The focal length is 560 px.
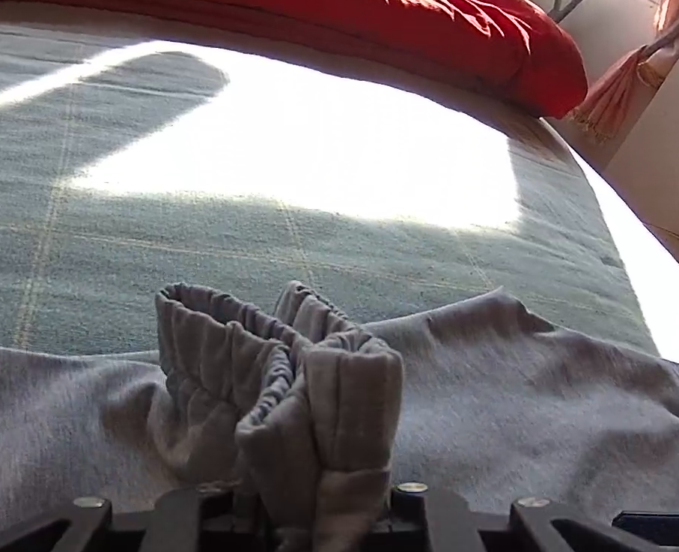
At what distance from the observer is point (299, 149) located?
19.24 inches

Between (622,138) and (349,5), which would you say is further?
(622,138)

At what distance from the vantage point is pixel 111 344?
0.25m

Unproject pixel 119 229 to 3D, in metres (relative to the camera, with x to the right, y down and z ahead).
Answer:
(-0.130, -0.029, 0.312)

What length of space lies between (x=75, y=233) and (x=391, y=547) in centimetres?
26.6

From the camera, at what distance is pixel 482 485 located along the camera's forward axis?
0.27 meters

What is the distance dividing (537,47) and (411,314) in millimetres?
839

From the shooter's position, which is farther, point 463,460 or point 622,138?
point 622,138

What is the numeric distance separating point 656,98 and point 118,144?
2.06 metres

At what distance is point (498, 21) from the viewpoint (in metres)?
0.94

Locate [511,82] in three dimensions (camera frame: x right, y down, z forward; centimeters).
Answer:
(32.3, -36.6, 96.9)

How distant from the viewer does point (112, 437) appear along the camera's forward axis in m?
0.19

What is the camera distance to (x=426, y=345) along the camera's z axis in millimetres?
331

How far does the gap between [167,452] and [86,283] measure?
0.422ft

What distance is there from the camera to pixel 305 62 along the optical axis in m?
0.71

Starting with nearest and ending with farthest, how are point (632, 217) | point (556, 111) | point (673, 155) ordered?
point (632, 217), point (556, 111), point (673, 155)

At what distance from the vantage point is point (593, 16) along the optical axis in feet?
7.02

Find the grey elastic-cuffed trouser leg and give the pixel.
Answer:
(289, 365)
